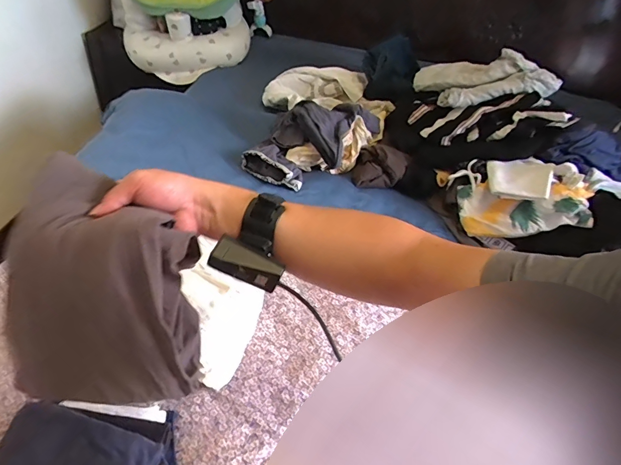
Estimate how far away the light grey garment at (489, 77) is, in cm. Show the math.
Opposite edges: (414, 90), (551, 72)
Actual span: about 35.1 cm
Span in the image = sqrt((551 - 414)^2 + (90 - 72)^2) = 138 px
Focal length: about 390 px
Depth = focal length * actual span / span in the image = 390 * 35.1 / 138 = 99.2 cm
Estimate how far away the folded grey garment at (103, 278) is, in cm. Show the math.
Opposite edges: (65, 152), (65, 400)
Actual span: about 25.2 cm
Span in the image = 400 - 152 = 248 px
Depth = focal length * actual span / span in the image = 390 * 25.2 / 248 = 39.6 cm
